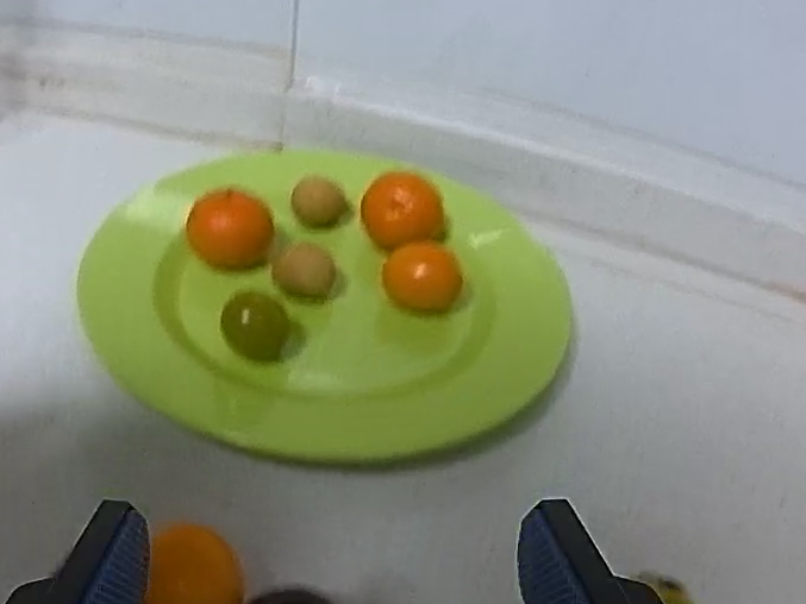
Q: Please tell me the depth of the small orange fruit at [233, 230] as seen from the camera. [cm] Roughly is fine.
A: 33 cm
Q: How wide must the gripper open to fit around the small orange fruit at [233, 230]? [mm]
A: 41 mm
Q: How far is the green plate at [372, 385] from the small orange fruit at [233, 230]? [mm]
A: 97 mm
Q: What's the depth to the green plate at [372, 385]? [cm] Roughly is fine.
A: 29 cm
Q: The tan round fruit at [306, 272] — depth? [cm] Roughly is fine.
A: 32 cm
